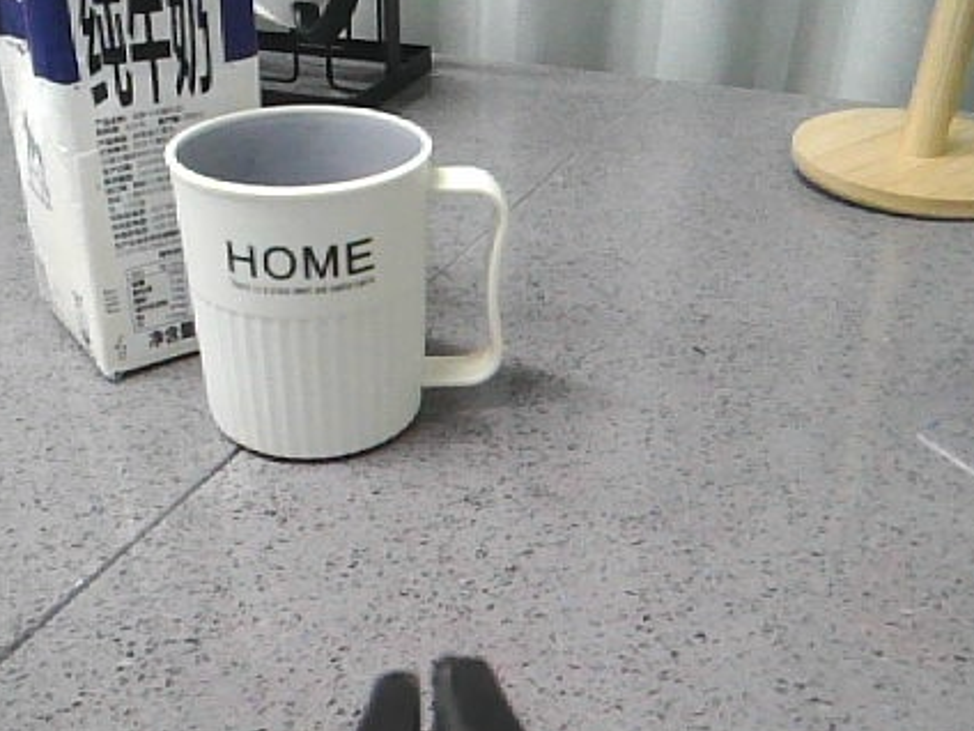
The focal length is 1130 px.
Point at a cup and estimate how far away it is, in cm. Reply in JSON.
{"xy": [299, 201], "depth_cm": 32.4}
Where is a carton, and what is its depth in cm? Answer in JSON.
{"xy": [122, 12], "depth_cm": 35.6}
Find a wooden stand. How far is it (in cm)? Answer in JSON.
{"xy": [922, 162], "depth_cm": 57.7}
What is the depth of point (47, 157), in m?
0.382
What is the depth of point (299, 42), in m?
0.782
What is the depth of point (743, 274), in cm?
49.8
